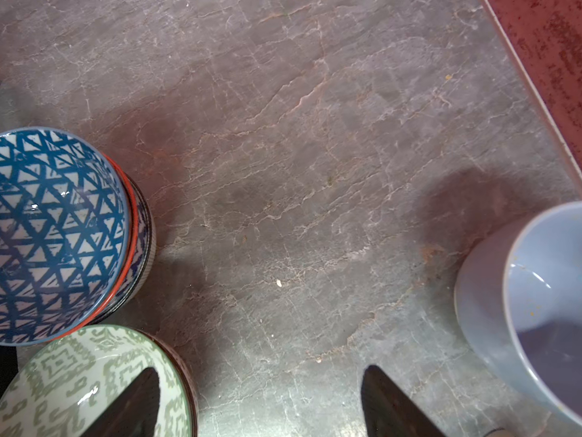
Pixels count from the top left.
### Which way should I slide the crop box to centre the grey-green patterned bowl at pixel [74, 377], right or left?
left

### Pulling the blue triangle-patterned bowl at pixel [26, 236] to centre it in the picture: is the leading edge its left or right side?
right

